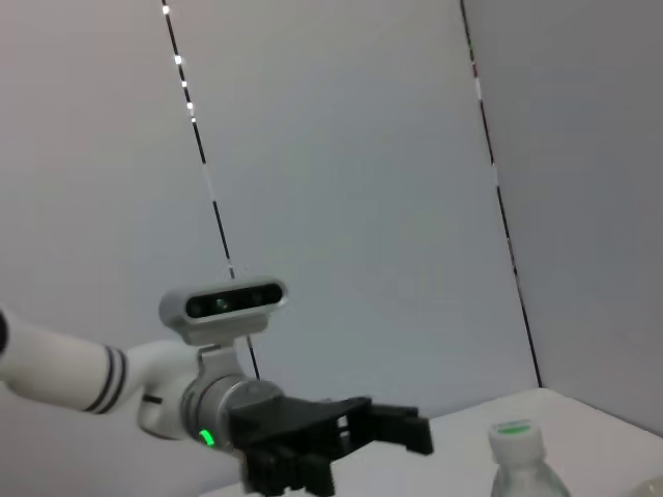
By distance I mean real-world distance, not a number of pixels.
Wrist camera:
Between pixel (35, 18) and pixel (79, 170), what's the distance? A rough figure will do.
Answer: Looks like 0.20m.
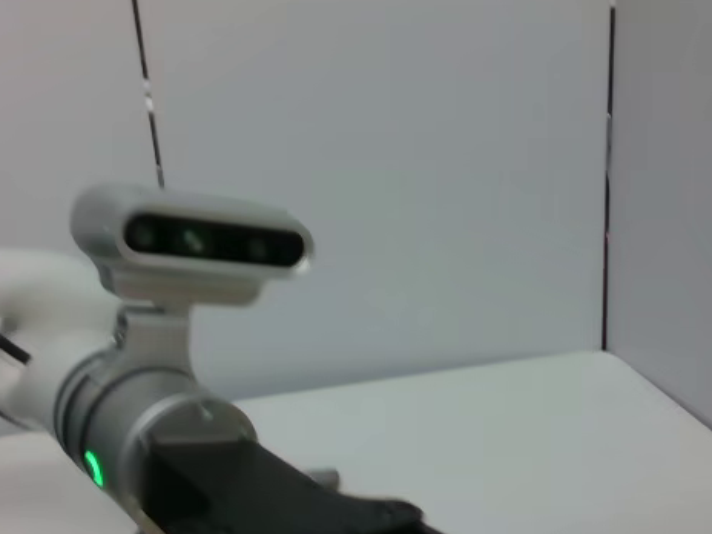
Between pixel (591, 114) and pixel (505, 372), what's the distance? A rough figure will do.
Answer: Looks like 0.25m.
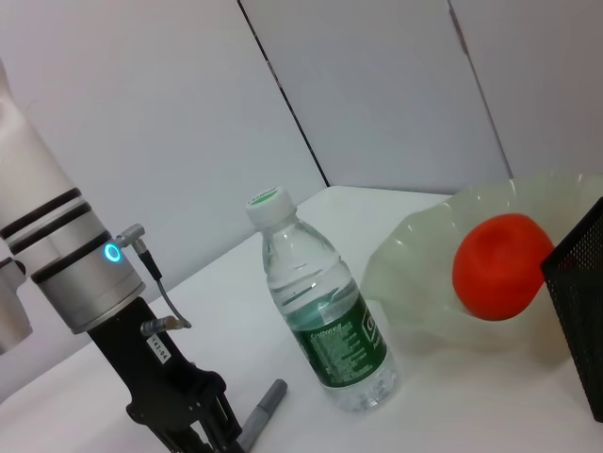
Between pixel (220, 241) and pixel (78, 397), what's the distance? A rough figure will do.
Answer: Looks like 0.32m.
